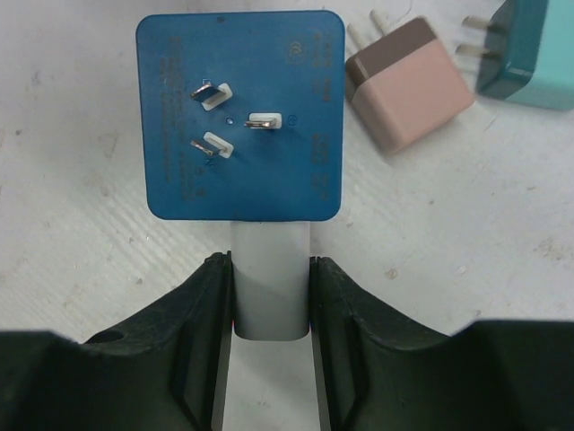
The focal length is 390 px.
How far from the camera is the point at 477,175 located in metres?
0.187

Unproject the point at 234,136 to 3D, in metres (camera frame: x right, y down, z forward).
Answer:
(-0.015, -0.023, 0.113)

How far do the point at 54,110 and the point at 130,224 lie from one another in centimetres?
7.2

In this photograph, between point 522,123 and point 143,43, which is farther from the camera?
point 522,123

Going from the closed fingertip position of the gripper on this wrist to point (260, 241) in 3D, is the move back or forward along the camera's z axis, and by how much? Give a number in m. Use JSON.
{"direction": "back", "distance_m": 0.026}

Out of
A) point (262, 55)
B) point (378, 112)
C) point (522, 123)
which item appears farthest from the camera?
point (522, 123)

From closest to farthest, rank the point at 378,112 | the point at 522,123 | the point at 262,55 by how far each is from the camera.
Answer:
the point at 262,55
the point at 378,112
the point at 522,123

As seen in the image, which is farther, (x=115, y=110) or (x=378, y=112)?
(x=115, y=110)

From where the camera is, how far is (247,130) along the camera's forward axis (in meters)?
0.113

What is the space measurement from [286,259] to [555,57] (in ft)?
0.466

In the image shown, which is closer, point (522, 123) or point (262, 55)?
point (262, 55)

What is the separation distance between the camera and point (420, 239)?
186 mm

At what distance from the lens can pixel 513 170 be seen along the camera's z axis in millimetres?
186

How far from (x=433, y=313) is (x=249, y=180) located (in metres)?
0.120

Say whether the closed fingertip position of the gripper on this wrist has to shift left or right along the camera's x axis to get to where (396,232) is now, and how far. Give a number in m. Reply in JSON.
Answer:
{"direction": "right", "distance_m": 0.059}

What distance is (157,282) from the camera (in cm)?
19.0

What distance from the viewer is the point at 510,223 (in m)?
0.185

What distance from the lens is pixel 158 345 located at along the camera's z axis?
0.064 meters

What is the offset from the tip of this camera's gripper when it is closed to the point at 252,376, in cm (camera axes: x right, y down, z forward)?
(-1.0, 5.9, 3.7)

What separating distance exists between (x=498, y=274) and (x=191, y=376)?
15.8 centimetres

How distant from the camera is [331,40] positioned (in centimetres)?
10.8

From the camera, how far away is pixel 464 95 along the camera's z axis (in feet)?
0.539

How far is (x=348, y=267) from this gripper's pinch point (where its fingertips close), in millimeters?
52

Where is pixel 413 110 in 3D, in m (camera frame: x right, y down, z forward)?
(0.053, -0.044, 0.164)

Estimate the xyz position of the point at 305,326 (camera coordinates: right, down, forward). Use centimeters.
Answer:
(0.6, 3.8, 13.2)

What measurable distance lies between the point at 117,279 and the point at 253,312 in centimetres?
9.6

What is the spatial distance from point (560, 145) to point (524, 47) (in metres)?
0.054
